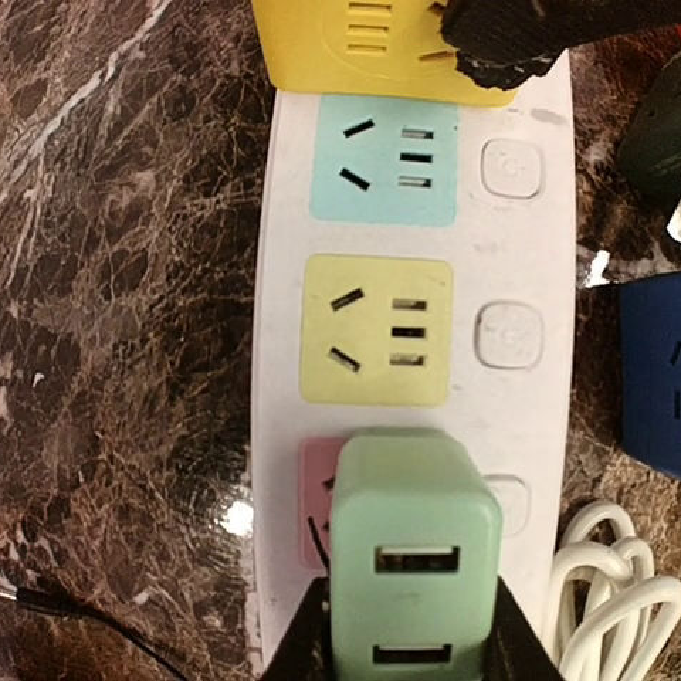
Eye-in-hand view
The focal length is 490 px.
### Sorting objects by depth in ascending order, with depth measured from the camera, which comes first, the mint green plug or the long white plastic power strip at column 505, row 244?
the mint green plug

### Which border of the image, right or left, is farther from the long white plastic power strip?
left

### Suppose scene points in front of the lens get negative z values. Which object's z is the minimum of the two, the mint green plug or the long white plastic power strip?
the long white plastic power strip

